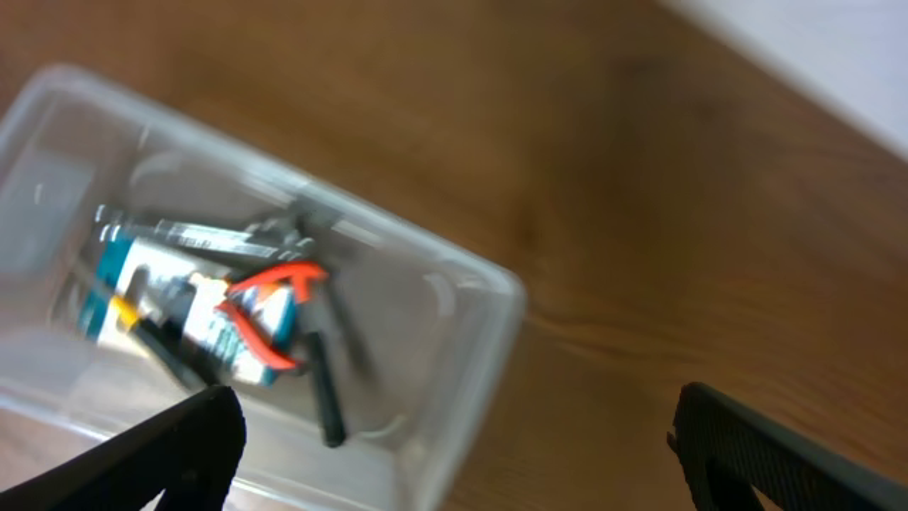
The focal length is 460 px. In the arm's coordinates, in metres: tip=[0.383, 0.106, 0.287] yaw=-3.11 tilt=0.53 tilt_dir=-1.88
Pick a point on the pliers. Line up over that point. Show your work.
Pliers: at (301, 271)
Spot straight below the gripper: (383, 318)
Gap right in the image ~ -0.062 m
Gap up in the image ~ 0.038 m
Image right, in the arm's axes = (cos(yaw), sin(yaw)) = (cos(-3.11), sin(-3.11)) = (-1.000, -0.032)
Image up, in the arm's axes = (-sin(yaw), cos(yaw)) = (0.032, -1.000)
Move = gap right * image right + gap up * image up = -0.062 * (-1.000, -0.032) + 0.038 * (0.032, -1.000) = (0.063, -0.036) m
Goal = tip + move = (0.383, 0.106) + (0.063, -0.036) = (0.446, 0.070) m
Distance to move = sqrt(0.063**2 + (-0.036)**2) = 0.073 m
Already lined up (within 0.02 m)? 0.073 >= 0.02, so no
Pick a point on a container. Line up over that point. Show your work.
Container: at (100, 148)
Spot straight below the gripper: (383, 318)
Gap right in the image ~ -0.219 m
Gap up in the image ~ 0.133 m
Image right, in the arm's axes = (cos(yaw), sin(yaw)) = (cos(-3.11), sin(-3.11)) = (-1.000, -0.032)
Image up, in the arm's axes = (-sin(yaw), cos(yaw)) = (0.032, -1.000)
Move = gap right * image right + gap up * image up = -0.219 * (-1.000, -0.032) + 0.133 * (0.032, -1.000) = (0.223, -0.126) m
Goal = tip + move = (0.383, 0.106) + (0.223, -0.126) = (0.606, -0.020) m
Distance to move = sqrt(0.223**2 + (-0.126)**2) = 0.256 m
Already lined up (within 0.02 m)? 0.256 >= 0.02, so no
